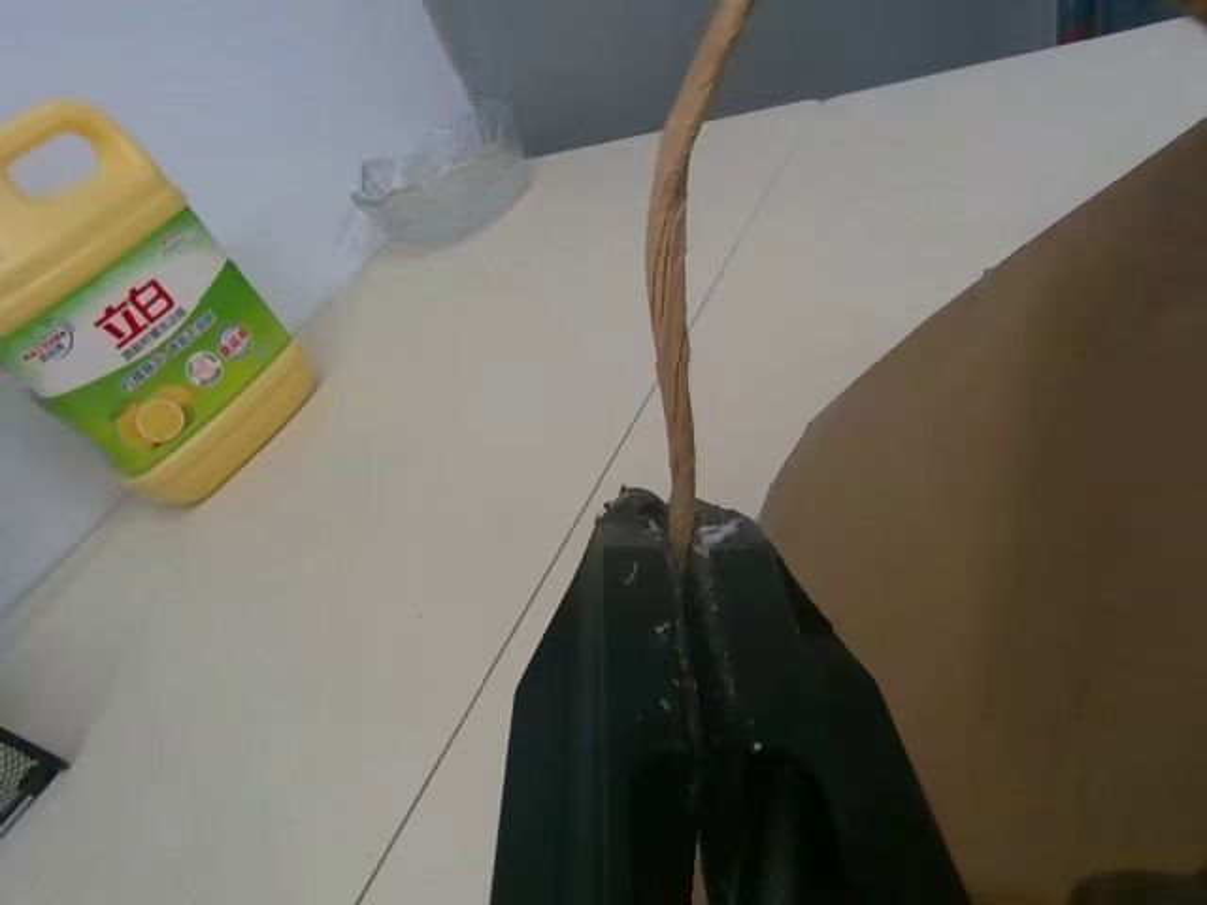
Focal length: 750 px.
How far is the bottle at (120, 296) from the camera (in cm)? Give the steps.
Real size ~ 13.5 cm
Endpoints: (21, 381), (203, 226)
Apparent size = sqrt((203 - 21)**2 + (381 - 226)**2) = 239 px
Depth = focal length * real size / apparent size = 750 * 13.5 / 239 = 42.4 cm
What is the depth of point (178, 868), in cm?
28.0
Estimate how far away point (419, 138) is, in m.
0.745
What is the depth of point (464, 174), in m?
0.627
